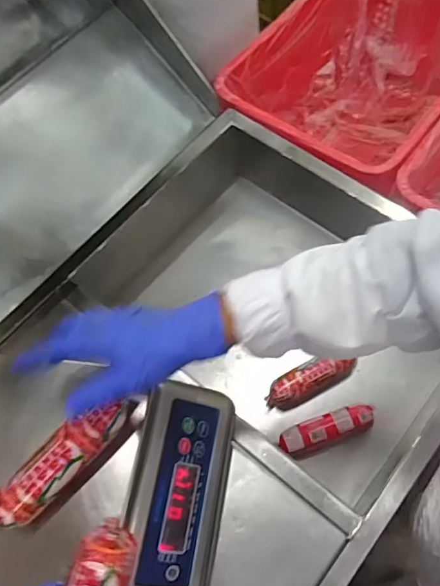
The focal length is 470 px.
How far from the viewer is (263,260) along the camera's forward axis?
804 mm

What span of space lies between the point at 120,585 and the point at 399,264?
30.1 centimetres

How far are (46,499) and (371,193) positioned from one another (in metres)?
0.57

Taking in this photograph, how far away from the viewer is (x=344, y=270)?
36.1cm

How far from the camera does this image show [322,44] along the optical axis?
1.00m

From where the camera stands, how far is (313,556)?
0.52m

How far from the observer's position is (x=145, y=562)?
0.46 metres

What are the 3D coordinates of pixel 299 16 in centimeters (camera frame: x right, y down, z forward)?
(15.2, -51.1, 88.6)

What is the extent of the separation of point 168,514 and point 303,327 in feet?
0.86

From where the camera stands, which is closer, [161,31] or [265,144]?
[161,31]

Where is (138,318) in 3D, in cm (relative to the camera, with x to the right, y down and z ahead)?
(-6.7, 2.2, 41.2)

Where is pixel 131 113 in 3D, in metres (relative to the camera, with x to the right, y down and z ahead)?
(-0.116, -0.243, 0.666)

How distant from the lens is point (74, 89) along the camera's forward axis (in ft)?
2.10

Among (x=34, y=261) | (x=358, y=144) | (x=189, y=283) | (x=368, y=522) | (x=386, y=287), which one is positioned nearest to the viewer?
(x=386, y=287)

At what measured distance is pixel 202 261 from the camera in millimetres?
797

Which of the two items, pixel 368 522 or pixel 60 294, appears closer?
pixel 368 522

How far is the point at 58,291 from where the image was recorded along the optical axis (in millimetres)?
694

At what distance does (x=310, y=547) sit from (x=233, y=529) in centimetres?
8.9

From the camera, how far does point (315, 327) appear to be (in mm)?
371

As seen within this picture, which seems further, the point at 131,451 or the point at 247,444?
the point at 247,444

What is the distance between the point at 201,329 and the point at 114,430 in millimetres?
139

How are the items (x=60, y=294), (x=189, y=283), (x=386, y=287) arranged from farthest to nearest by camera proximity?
(x=189, y=283) > (x=60, y=294) > (x=386, y=287)

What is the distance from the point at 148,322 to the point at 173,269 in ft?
1.27
